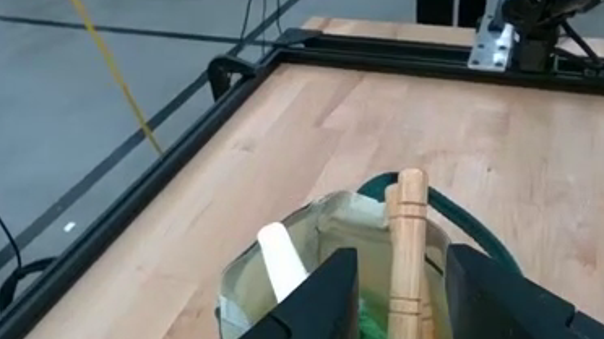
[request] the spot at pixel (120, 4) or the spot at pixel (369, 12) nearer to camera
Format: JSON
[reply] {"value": "spot at pixel (369, 12)"}
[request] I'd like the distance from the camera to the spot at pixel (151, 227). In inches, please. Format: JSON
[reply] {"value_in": 21.2}
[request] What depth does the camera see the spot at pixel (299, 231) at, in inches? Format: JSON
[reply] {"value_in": 12.4}
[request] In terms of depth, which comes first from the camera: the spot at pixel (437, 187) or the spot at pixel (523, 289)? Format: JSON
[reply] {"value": "spot at pixel (523, 289)"}
